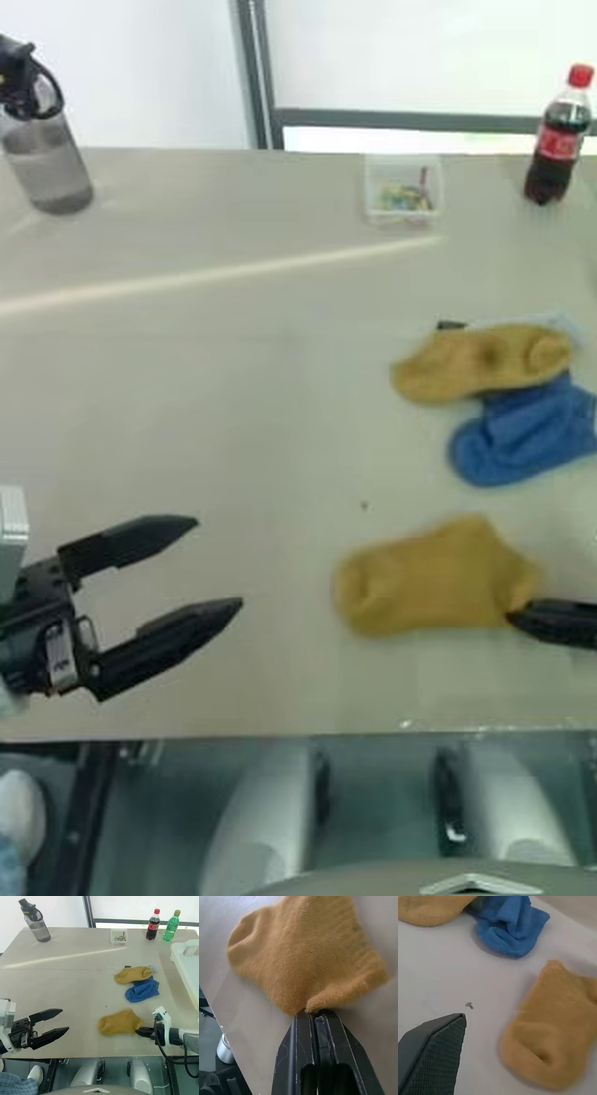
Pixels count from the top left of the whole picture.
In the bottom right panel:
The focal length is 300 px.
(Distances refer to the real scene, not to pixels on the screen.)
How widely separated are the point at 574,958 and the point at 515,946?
0.09 meters

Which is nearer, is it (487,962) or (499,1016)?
(499,1016)

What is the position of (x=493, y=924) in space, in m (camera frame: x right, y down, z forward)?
(-0.004, -0.089, 0.374)

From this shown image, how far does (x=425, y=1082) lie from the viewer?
7.1 centimetres

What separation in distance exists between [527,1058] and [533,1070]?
1.1 cm

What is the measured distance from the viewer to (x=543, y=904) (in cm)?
48.5

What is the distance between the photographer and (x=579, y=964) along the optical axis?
37.5cm

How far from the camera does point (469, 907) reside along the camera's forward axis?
409mm

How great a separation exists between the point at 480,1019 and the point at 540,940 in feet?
0.58

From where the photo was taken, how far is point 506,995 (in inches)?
11.65

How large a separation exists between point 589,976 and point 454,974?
0.15 m

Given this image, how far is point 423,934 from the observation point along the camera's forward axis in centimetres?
33.7

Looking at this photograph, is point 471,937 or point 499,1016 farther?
point 471,937

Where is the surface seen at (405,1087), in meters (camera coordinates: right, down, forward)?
(-0.019, 0.019, 0.064)

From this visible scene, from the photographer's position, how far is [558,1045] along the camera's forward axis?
252 mm

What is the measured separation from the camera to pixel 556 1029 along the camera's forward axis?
0.26m
